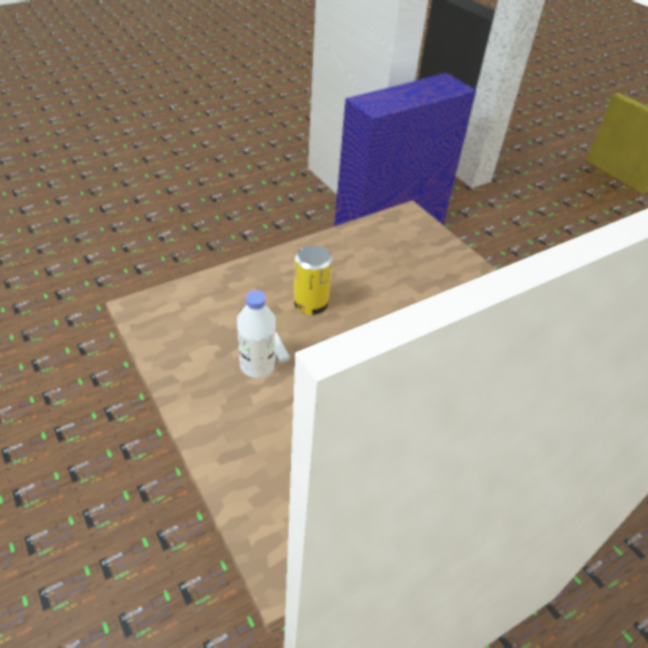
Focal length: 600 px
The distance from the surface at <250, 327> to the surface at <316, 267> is 182mm.
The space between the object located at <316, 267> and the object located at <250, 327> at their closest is 117mm.
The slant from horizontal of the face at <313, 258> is 1°.
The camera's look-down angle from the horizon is 45°.
